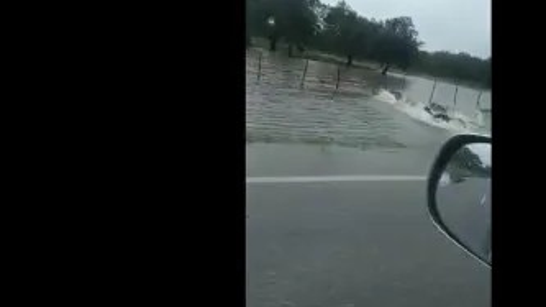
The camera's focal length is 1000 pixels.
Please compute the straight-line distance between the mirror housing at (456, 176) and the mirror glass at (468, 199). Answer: Around 6 cm.
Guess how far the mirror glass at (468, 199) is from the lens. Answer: Around 129 cm.
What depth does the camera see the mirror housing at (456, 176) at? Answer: Around 134 cm.
